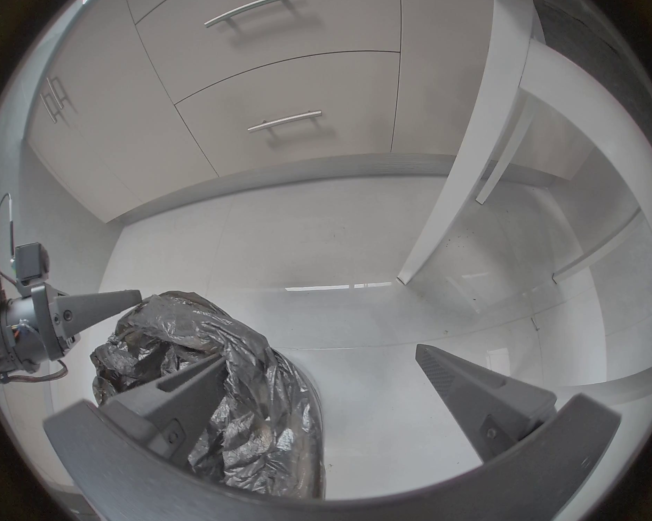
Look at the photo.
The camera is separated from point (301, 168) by 0.48 m.
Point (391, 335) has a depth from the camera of 0.31 m.
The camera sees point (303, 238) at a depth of 0.43 m.
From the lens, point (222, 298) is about 0.39 m away.
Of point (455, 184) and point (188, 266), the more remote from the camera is point (188, 266).
